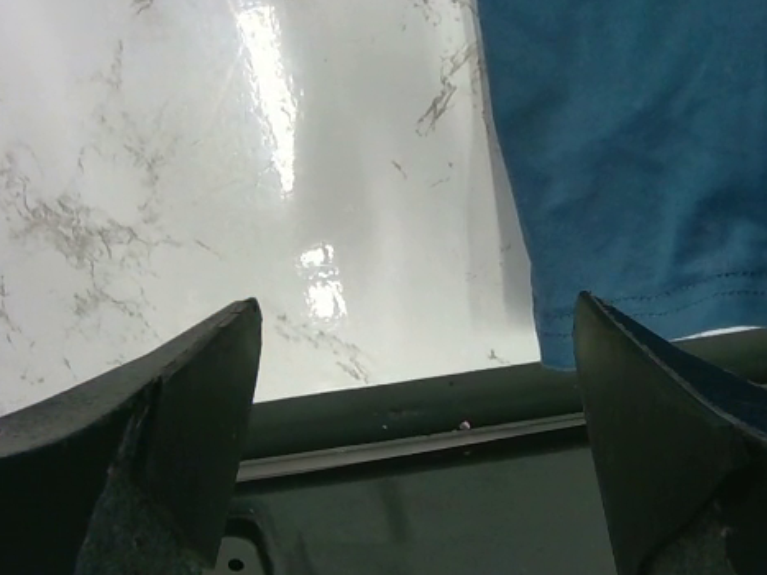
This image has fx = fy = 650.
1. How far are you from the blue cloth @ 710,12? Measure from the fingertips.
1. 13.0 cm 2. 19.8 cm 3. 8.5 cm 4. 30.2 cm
1.
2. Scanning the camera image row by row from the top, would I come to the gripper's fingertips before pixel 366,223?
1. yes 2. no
2.
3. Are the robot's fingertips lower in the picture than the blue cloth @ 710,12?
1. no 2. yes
2.
